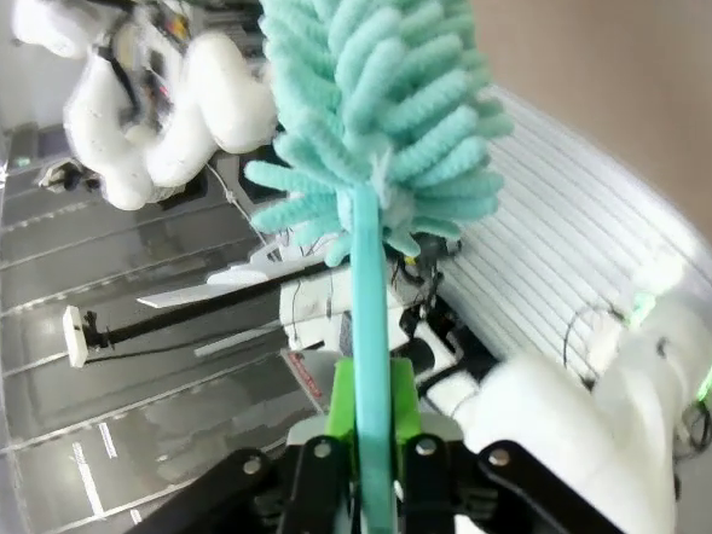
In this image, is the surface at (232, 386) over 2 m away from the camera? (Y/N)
Y
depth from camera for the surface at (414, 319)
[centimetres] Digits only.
88.9
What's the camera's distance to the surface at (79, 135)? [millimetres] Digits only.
734
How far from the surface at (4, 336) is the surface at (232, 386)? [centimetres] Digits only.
184.4
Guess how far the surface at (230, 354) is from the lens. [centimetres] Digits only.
296.1
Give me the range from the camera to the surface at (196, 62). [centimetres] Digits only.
73.1
